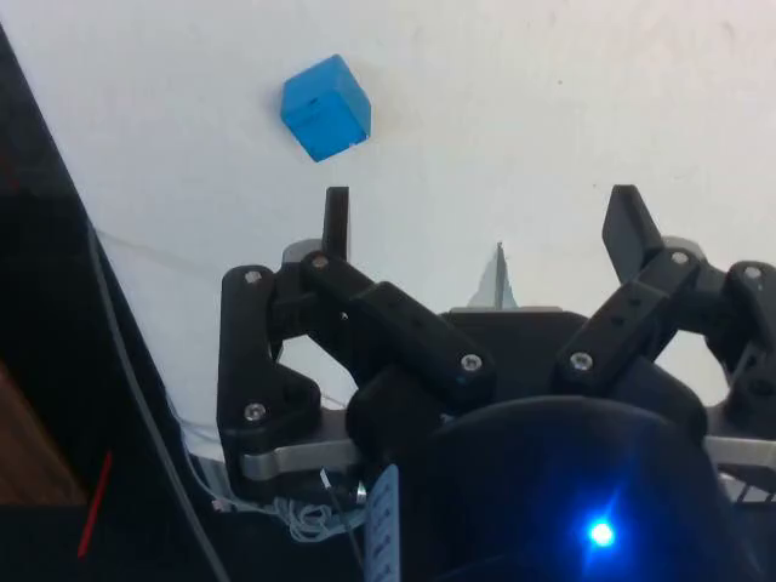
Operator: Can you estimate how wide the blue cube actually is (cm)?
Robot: 6
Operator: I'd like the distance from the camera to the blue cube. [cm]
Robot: 54
